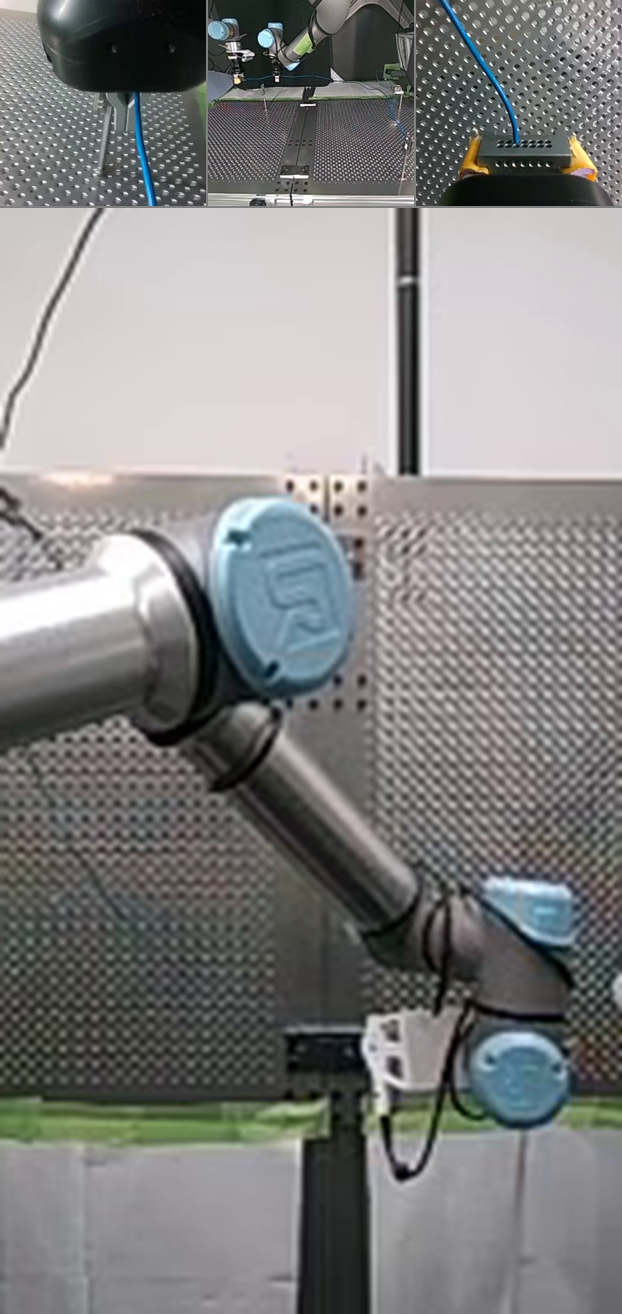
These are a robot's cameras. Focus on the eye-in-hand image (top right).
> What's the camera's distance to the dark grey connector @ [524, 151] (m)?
Around 0.114 meters
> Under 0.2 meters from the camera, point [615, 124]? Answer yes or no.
No
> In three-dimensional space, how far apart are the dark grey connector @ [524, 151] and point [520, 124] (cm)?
Around 25.5 centimeters
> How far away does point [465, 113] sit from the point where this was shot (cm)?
Around 36.0 centimeters
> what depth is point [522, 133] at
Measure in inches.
Around 14.8 inches
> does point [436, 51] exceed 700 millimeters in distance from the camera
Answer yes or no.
No
